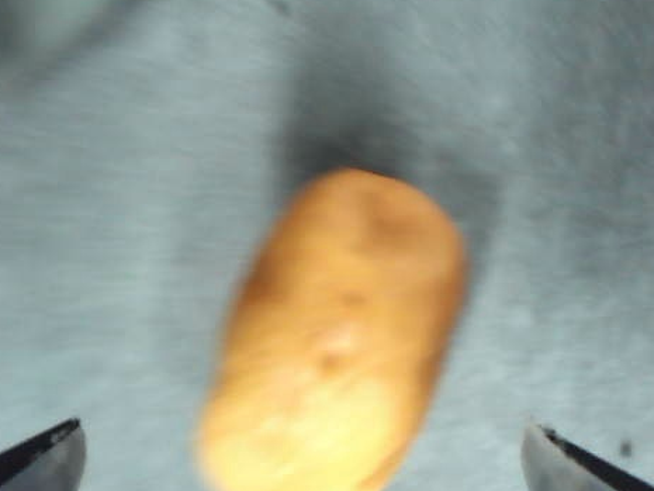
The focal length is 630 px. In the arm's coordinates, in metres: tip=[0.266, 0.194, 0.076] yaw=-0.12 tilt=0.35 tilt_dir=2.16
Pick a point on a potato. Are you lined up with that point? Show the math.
Potato: at (336, 348)
Going straight down, the gripper lands at: (331, 417)
Offset right in the picture ≈ 0.001 m
Offset up in the picture ≈ 0.017 m
Picture right, in the arm's axes = (cos(yaw), sin(yaw)) = (cos(-0.12), sin(-0.12)) = (0.993, -0.120)
Picture up, in the arm's axes = (-sin(yaw), cos(yaw)) = (0.120, 0.993)
Move = offset right × picture right + offset up × picture up = 0.001 × (0.993, -0.120) + 0.017 × (0.120, 0.993) = (0.003, 0.017) m
Goal = tip + move = (0.266, 0.194) + (0.003, 0.017) = (0.269, 0.211) m
Length of the move = √(0.003² + 0.017²) = 0.017 m
Lined up (within 0.02 m)? 0.017 < 0.02, so yes
